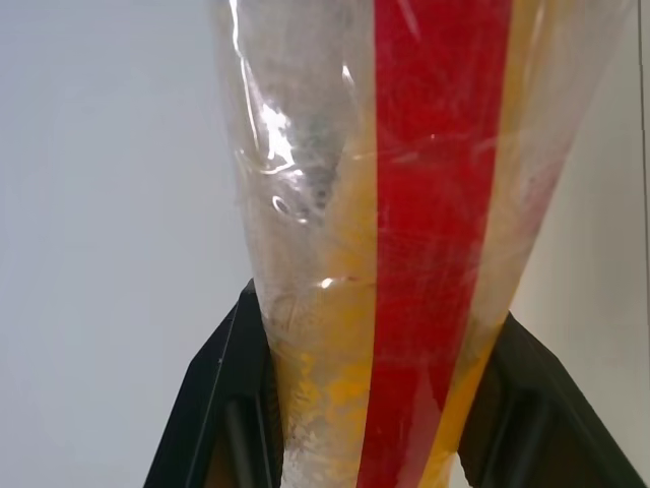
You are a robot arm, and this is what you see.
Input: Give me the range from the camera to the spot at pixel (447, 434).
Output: around 0.069 meters
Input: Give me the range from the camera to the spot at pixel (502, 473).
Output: around 0.064 meters
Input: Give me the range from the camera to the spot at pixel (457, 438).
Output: around 0.070 meters
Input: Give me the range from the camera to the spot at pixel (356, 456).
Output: around 0.069 meters
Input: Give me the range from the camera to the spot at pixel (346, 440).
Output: around 0.068 meters
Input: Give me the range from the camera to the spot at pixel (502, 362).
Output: around 0.063 meters
